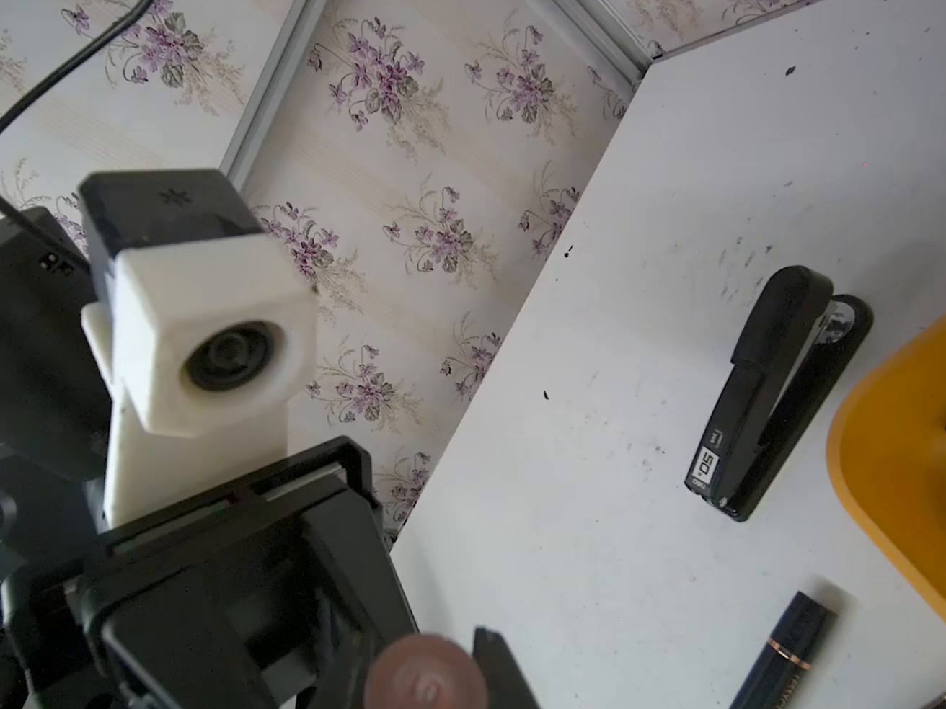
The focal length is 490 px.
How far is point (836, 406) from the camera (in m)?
0.301
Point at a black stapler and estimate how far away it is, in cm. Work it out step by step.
Pixel: (806, 329)
Edge pixels: (733, 368), (811, 418)
Apparent size = sqrt((811 - 733)^2 + (418 - 368)^2) = 93 px
Actual size ≈ 5.7 cm
Distance from the camera = focal length * actual size / apparent size = 490 * 5.7 / 93 = 30.0 cm
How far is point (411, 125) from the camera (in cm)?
62.5
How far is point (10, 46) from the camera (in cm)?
48.1
